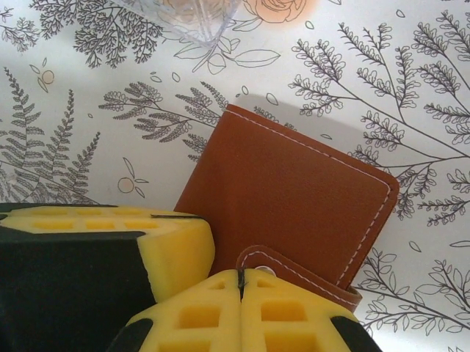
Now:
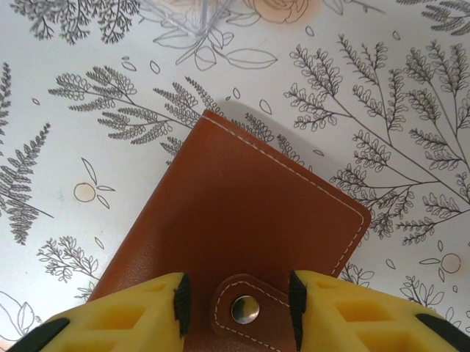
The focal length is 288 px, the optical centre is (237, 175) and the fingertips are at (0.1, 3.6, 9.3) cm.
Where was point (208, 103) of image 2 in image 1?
[221, 102]
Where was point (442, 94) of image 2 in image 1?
[460, 65]
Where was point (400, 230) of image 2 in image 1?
[423, 210]
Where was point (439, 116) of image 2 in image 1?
[459, 88]
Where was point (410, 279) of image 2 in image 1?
[441, 264]
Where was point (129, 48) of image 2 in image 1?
[156, 65]
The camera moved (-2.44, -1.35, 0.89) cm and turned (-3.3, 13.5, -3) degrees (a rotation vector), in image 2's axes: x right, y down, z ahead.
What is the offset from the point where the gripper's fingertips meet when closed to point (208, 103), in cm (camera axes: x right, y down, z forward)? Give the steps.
Same point in image 1: (221, 102)
Lens distortion: small
Corrected for the turn = (221, 102) rotated by (3.3, -13.5, 3) degrees = (154, 78)
Disparity in x = 154 - 208 = -54 px
Pixels from centre = 154 - 237 = -83 px
Depth = (focal length · move right - pixels from centre · move ahead) / disparity = (288 · (-2.44) - (-83) · 0.89) / (-54) = (-702.72 - (-73.87)) / (-54) = -628.85 / (-54) = 11.6 cm
Right of the camera = (x - centre x) · depth / focal length = (208 - 237) · 11.6 / 288 = -1.2 cm
Down from the camera = (y - centre y) · depth / focal length = (103 - 175) · 11.6 / 288 = -2.9 cm
From the fingertips = (right, down, depth) - fingertips = (-1.2, -2.9, 11.6) - (0.1, 3.6, 9.3) = (-1.3, -6.5, 2.3) cm
Between the fingers? no
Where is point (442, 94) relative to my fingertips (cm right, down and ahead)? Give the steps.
Same point in image 1: (460, 65)
Lens distortion: small
Corrected for the turn = (460, 65) rotated by (3.3, -13.5, 3) degrees = (375, 71)
Disparity in x = 375 - 442 = -67 px
Pixels from centre = 375 - 237 = 138 px
Depth = (focal length · move right - pixels from centre · move ahead) / disparity = (288 · (-2.44) - 138 · 0.89) / (-67) = (-702.72 - 122.82) / (-67) = -825.54 / (-67) = 12.3 cm
Right of the camera ≈ 8.9 cm
Down from the camera ≈ -3.5 cm
From the fingertips = (right, down, depth) - fingertips = (8.9, -3.5, 12.3) - (0.1, 3.6, 9.3) = (8.8, -7.1, 3.0) cm
Between the fingers? no
